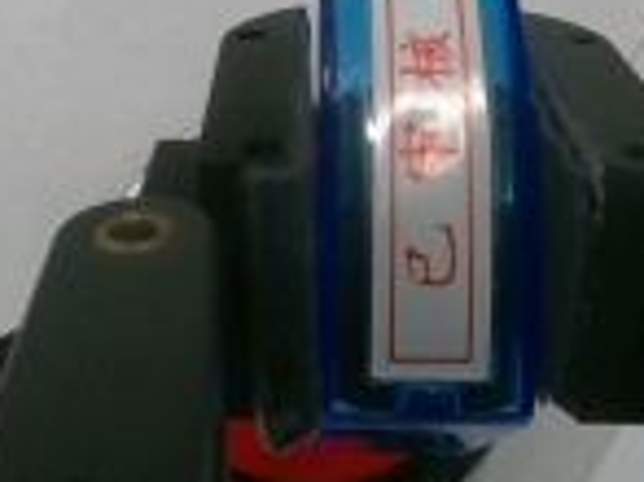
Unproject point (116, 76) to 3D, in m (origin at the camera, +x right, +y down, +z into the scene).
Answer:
(-0.036, -0.029, 0.168)

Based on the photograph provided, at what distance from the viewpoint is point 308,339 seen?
0.288 ft

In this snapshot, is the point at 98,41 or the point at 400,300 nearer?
the point at 400,300

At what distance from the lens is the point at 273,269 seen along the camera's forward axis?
0.08 meters

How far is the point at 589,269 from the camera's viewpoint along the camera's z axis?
82 millimetres

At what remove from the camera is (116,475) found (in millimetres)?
56

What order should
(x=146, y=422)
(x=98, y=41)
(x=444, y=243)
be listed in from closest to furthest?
(x=146, y=422)
(x=444, y=243)
(x=98, y=41)

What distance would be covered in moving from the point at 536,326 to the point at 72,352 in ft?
0.15

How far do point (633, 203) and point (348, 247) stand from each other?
2.5cm

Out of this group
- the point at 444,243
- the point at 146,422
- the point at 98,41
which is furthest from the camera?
the point at 98,41

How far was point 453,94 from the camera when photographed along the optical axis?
3.44 inches

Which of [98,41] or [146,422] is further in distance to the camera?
[98,41]

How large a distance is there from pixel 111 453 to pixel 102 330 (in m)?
0.01

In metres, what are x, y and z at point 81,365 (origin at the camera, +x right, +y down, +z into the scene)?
(-0.016, 0.008, 0.064)

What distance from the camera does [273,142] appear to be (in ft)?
0.28

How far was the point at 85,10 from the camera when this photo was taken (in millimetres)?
170

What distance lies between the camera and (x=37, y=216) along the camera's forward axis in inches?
6.27

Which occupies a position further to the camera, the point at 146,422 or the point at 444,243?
the point at 444,243

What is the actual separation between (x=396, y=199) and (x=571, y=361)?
22 mm

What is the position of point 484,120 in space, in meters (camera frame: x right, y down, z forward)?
(0.015, -0.011, 0.087)

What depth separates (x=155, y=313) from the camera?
70 millimetres

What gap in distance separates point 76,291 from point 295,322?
0.072ft

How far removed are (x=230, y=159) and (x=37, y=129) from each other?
0.09 m
